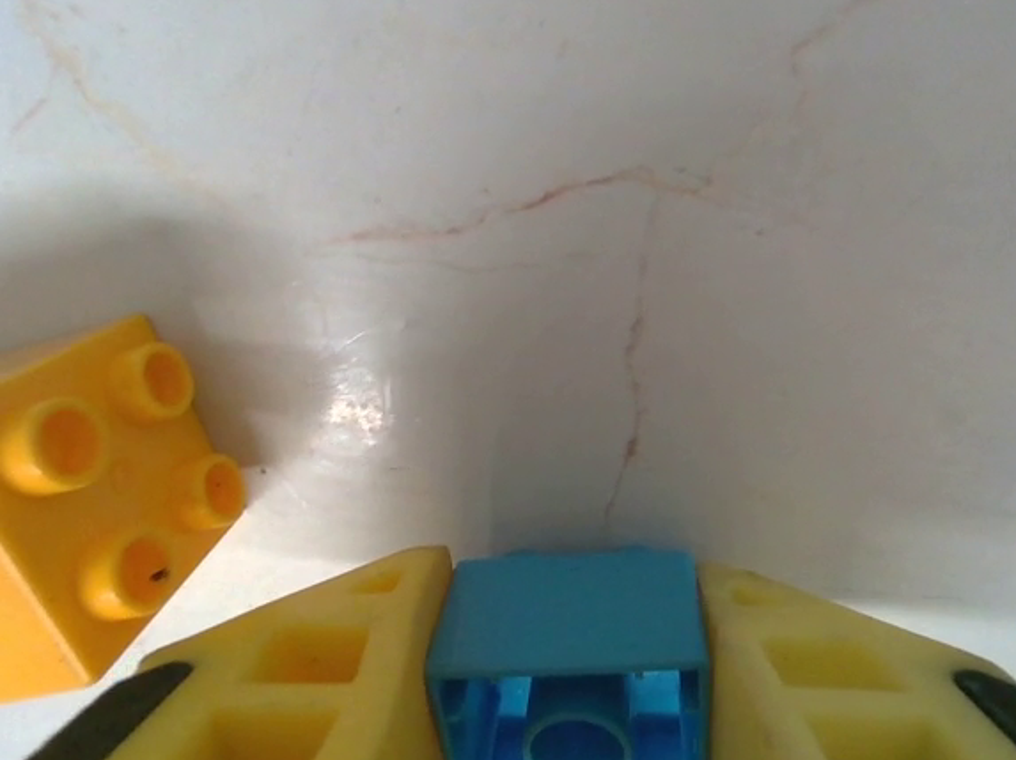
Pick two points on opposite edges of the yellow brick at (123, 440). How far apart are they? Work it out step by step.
Physical span ≈ 3.8 cm
Opposite edges: (123, 319), (123, 651)
Span in pixels = 651 − 319 = 332 px
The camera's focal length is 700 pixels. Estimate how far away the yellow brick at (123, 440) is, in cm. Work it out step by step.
Depth = focal length × physical span ÷ span in pixels = 700 × 3.8 ÷ 332 = 8.0 cm
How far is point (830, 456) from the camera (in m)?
0.090
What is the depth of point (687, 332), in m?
0.085
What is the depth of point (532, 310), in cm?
8.6
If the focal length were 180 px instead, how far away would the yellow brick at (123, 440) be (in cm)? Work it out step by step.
Depth = focal length × physical span ÷ span in pixels = 180 × 3.8 ÷ 332 = 2.1 cm
